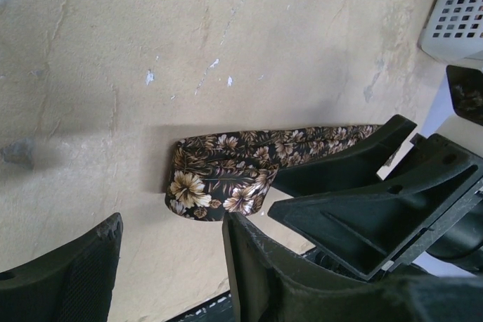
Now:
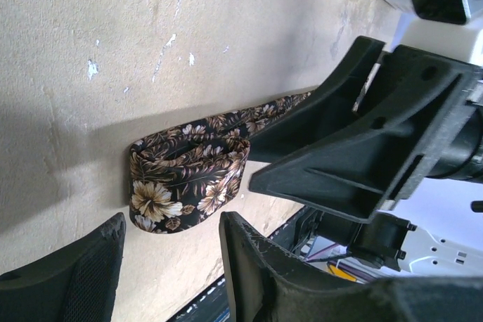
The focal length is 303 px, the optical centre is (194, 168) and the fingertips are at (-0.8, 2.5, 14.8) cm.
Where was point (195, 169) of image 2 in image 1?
[227, 170]
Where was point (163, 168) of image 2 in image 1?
[202, 163]
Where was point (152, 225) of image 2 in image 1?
[183, 210]
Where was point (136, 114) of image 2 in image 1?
[178, 118]
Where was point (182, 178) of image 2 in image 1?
[215, 175]
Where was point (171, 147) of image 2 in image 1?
[210, 156]
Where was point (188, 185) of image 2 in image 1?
[219, 182]
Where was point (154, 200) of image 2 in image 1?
[189, 188]
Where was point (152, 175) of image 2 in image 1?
[193, 167]
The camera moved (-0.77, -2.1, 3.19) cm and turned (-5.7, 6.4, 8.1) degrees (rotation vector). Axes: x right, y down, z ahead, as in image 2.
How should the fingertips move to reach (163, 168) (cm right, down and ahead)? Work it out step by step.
Match in image 1: (202, 163)
Lens distortion: small
Corrected for the turn = (202, 163) rotated by (5.7, -6.4, -8.1) degrees = (165, 134)
Disparity in y = 134 - 168 = -34 px
Pixels from centre = 134 - 168 = -34 px
Depth = (focal length * move down - pixels from centre * move ahead) / disparity = (303 * (-2.1) - (-34) * 3.19) / (-34) = (-636.3 - (-108.46)) / (-34) = -527.84 / (-34) = 15.5 cm
Right of the camera = (x - centre x) * depth / focal length = (163 - 194) * 15.5 / 303 = -1.6 cm
Down from the camera = (y - centre y) * depth / focal length = (168 - 168) * 15.5 / 303 = 0.0 cm
Offset = (right, down, depth) - fingertips = (-1.6, 0.0, 15.5) - (-0.8, 2.5, 14.8) = (-0.8, -2.5, 0.7) cm
Between the fingers? no
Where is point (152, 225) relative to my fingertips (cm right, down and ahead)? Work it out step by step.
Match in image 1: (183, 210)
Lens distortion: small
Corrected for the turn = (183, 210) rotated by (5.7, -6.4, -8.1) degrees = (153, 183)
Disparity in y = 183 - 225 = -42 px
Pixels from centre = 183 - 168 = 15 px
Depth = (focal length * move down - pixels from centre * move ahead) / disparity = (303 * (-2.1) - 15 * 3.19) / (-42) = (-636.3 - 47.85) / (-42) = -684.15 / (-42) = 16.3 cm
Right of the camera = (x - centre x) * depth / focal length = (152 - 194) * 16.3 / 303 = -2.3 cm
Down from the camera = (y - centre y) * depth / focal length = (225 - 168) * 16.3 / 303 = 3.1 cm
Offset = (right, down, depth) - fingertips = (-2.3, 3.1, 16.3) - (-0.8, 2.5, 14.8) = (-1.5, 0.6, 1.5) cm
Between the fingers? maybe
